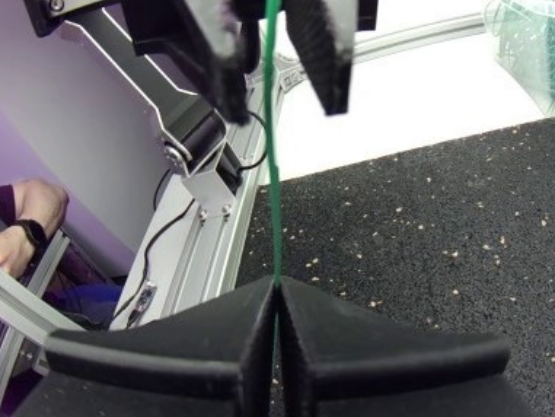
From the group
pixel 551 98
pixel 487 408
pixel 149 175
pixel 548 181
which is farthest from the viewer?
pixel 149 175

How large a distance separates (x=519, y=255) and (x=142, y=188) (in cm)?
165.8

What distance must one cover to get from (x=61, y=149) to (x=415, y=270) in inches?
56.64

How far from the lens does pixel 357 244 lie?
0.341m

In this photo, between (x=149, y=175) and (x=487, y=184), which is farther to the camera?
(x=149, y=175)

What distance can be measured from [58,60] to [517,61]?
1.663 metres

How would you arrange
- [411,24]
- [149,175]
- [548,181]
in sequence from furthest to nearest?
1. [149,175]
2. [411,24]
3. [548,181]

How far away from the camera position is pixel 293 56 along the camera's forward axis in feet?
2.291

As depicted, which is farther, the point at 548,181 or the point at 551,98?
the point at 551,98

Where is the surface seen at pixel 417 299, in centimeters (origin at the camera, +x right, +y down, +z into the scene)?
(12.4, 8.2, 26.9)

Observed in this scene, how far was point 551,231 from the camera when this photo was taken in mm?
236

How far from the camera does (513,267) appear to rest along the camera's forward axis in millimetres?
239

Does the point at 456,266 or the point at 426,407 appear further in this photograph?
the point at 456,266

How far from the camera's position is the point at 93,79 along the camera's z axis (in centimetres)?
137.5

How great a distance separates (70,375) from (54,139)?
58.88 inches

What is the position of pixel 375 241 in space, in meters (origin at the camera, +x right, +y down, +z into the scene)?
(0.101, 0.034, 0.333)

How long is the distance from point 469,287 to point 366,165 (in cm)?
21.3

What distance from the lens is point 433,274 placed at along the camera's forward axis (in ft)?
0.908

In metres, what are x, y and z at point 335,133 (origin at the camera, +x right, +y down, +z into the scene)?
(0.093, -0.119, 0.514)

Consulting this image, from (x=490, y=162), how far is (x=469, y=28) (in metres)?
0.431

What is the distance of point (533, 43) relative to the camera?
279 millimetres

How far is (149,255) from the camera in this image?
0.510m

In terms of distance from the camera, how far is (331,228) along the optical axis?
0.372 metres
